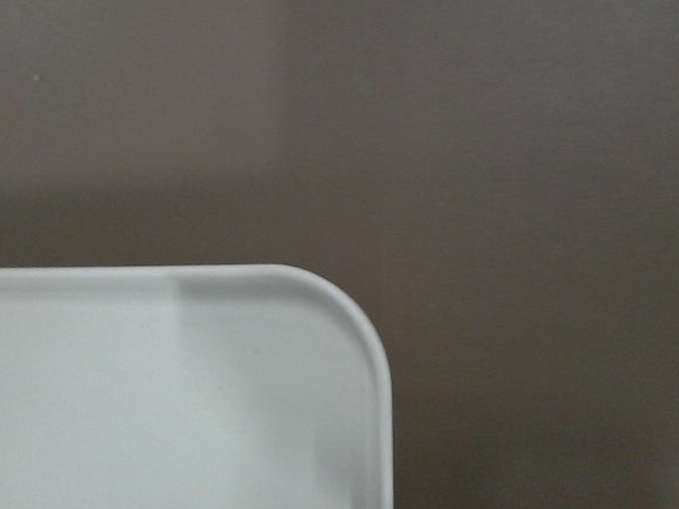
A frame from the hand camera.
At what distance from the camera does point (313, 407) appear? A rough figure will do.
0.17 metres.
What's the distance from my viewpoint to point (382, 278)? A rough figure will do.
0.21 metres.
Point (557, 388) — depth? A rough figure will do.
0.19 metres.
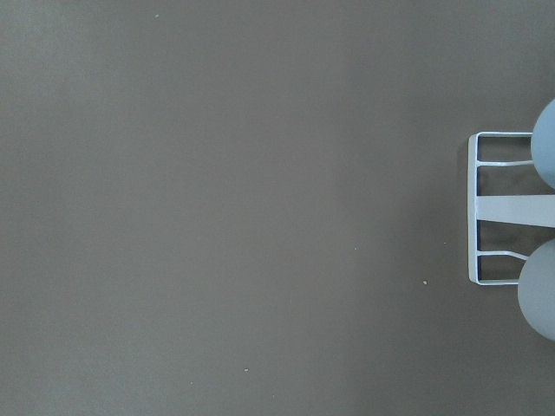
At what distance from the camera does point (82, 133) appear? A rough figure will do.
0.36 metres.
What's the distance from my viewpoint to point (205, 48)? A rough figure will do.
0.36 metres.
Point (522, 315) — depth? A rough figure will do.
0.36 metres.
